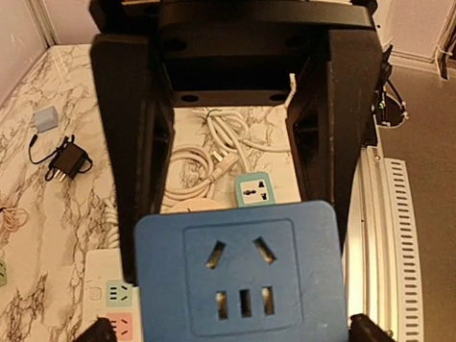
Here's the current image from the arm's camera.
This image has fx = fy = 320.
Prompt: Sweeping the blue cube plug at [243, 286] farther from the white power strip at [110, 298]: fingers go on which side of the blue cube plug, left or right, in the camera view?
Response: Left

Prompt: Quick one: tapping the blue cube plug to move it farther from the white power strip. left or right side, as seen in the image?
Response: Left

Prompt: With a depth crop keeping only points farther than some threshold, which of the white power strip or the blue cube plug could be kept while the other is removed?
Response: The white power strip

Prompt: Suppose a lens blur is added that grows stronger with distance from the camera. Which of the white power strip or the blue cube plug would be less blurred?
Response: The blue cube plug

